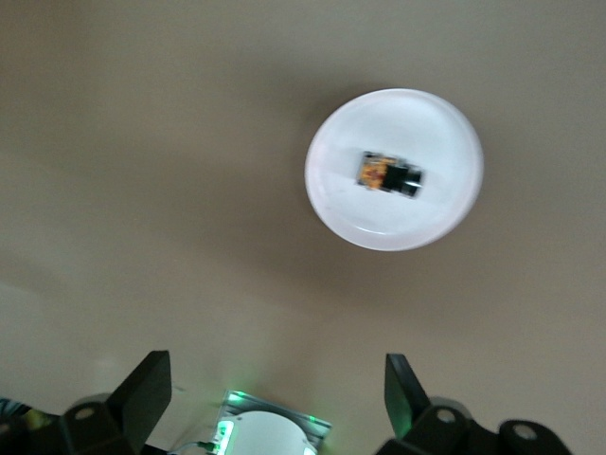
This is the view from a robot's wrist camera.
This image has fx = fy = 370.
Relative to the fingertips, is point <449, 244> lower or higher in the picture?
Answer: higher
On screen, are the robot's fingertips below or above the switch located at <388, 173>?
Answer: below
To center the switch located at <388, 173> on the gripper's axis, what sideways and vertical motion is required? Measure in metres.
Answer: right: 0.100 / up: 0.091
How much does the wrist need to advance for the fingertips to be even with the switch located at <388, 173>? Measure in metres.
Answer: 0.232
